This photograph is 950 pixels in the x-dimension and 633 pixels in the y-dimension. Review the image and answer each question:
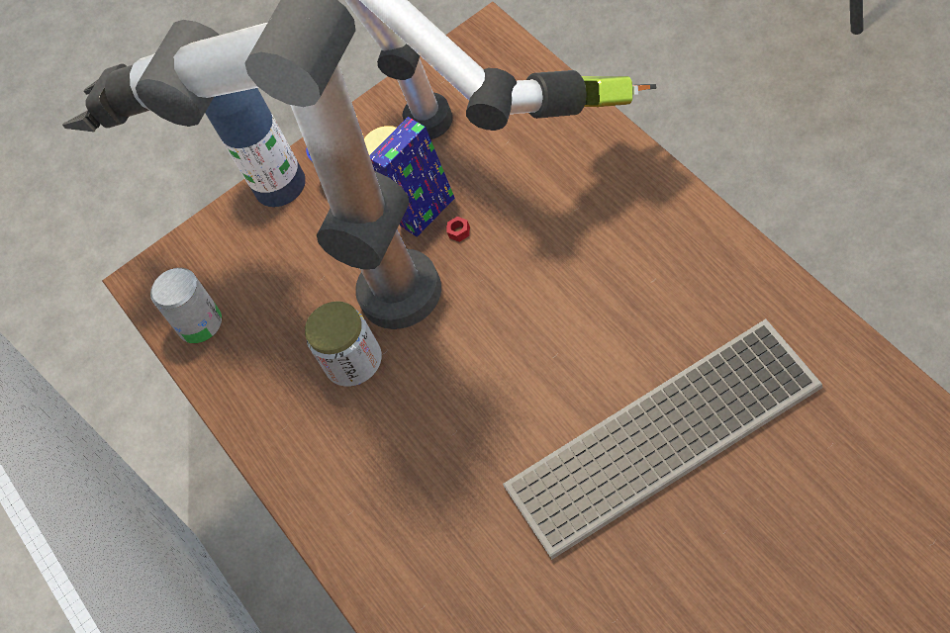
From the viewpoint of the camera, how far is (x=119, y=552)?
6.263 ft

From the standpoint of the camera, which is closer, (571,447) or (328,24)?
(328,24)

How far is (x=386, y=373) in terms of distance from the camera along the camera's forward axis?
86.21 inches

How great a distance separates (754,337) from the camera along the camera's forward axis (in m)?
2.057

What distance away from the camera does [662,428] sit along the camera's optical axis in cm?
201.6

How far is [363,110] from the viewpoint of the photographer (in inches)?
97.51

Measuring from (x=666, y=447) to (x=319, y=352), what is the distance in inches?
20.16

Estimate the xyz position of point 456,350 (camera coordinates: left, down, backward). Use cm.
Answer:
(2.7, 5.0, -218.2)

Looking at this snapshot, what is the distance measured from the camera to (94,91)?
2067 mm

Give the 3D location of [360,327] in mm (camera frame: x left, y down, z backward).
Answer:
(163, 16, -2123)

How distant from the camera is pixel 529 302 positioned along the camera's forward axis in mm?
2196

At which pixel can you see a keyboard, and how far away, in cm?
(660, 437), 201.0 cm

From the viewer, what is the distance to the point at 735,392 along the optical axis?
6.626ft

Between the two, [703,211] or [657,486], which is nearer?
[657,486]

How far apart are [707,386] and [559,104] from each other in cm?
44.6

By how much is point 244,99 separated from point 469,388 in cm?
54.8

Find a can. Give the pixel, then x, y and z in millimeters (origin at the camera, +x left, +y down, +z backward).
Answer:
[186, 305], at (430, -17, -2217)

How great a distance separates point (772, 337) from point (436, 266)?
1.733ft

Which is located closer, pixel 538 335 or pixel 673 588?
pixel 673 588
